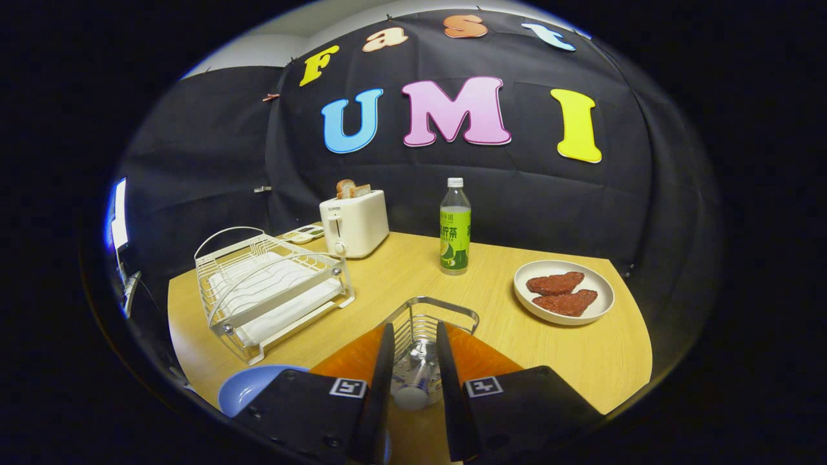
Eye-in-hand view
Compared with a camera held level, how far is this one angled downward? 20 deg
